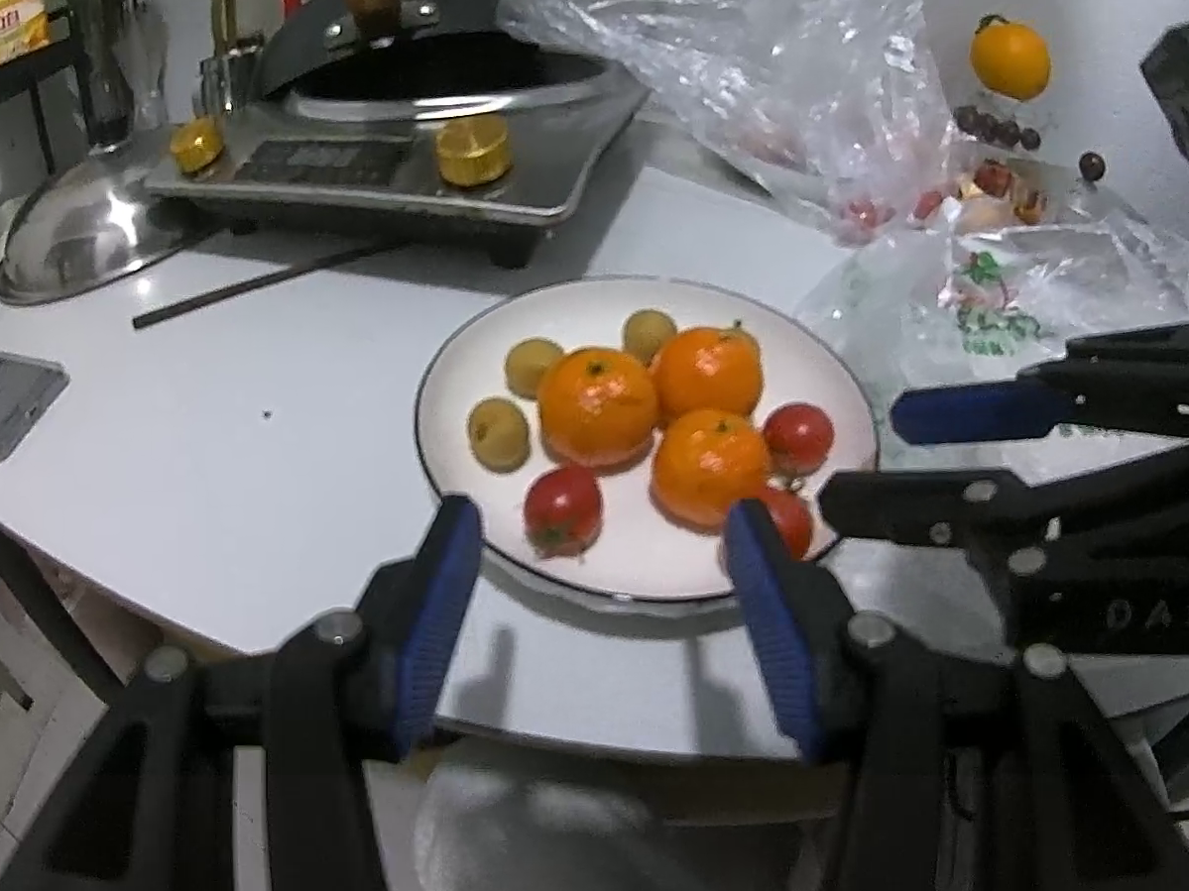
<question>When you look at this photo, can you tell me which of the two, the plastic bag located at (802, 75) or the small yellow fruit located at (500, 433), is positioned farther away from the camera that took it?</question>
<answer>The plastic bag.</answer>
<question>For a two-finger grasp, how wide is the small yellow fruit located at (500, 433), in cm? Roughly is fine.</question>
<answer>Something like 2cm.</answer>
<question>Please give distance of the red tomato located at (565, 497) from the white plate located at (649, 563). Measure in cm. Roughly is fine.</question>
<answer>approx 4cm</answer>
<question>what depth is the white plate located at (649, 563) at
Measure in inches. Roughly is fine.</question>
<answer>I'd estimate 8in.</answer>
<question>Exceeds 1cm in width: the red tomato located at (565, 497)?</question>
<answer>Yep</answer>
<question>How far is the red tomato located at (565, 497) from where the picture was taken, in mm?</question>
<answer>Estimated at 189mm.</answer>
